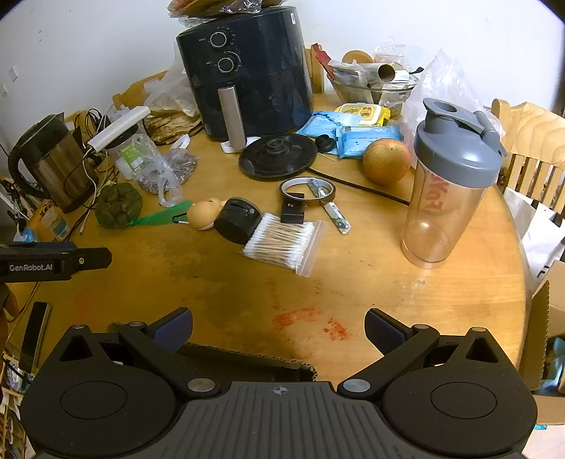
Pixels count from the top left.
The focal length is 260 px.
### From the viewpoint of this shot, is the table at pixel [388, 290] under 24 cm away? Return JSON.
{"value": false}

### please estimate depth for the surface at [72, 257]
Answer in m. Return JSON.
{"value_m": 0.174}

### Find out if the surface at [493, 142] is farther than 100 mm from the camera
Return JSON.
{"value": true}

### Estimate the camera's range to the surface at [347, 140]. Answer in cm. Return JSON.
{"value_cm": 44.3}

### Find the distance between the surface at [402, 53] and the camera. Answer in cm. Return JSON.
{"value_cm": 49.6}

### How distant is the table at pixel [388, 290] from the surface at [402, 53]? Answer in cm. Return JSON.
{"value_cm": 61.4}

